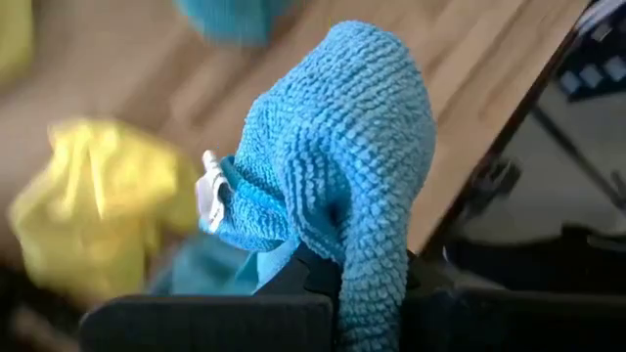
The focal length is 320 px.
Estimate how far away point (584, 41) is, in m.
0.526
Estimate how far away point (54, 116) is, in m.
0.326
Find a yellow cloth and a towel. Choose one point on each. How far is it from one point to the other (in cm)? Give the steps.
Yellow cloth: at (111, 190), depth ≈ 29.2 cm
Towel: at (327, 167), depth ≈ 7.5 cm
Offset in the image plane ≈ 19.2 cm
Depth offset = 29.2 - 7.5 = 21.7 cm
Distance = √(offset in the image plane² + depth offset²) = √(19.2² + 21.7²) = 29.0 cm
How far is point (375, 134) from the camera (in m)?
0.075
